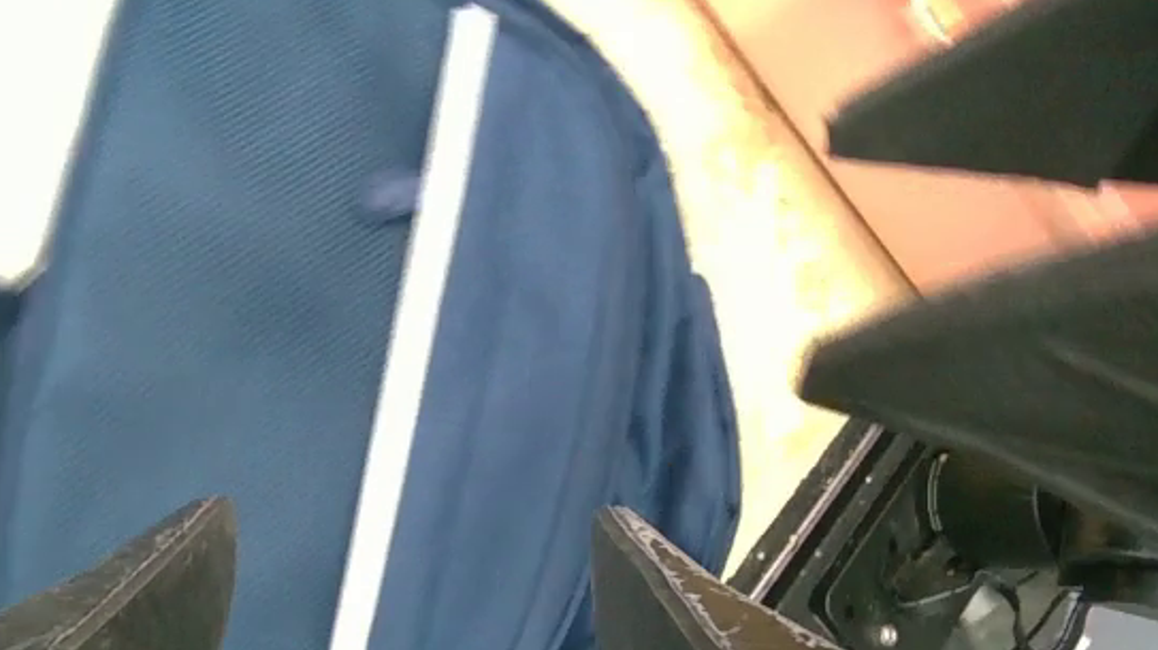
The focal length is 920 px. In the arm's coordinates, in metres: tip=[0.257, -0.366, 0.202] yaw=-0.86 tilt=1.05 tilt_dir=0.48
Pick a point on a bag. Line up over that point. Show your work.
Bag: pixel (348, 99)
Going straight down, the gripper lands at: (265, 521)
Offset right in the image ≈ 0.016 m
Offset up in the image ≈ 0.125 m
Image right, in the arm's axes = (cos(yaw), sin(yaw)) = (cos(-0.86), sin(-0.86)) = (0.652, -0.758)
Image up, in the arm's axes = (-sin(yaw), cos(yaw)) = (0.758, 0.652)
Move = offset right × image right + offset up × image up = 0.016 × (0.652, -0.758) + 0.125 × (0.758, 0.652) = (0.105, 0.069) m
Goal = tip + move = (0.257, -0.366) + (0.105, 0.069) = (0.362, -0.297) m
Length of the move = √(0.105² + 0.069²) = 0.126 m
Lined up before the move (within 0.02 m)? 0.126 ≥ 0.02, so no
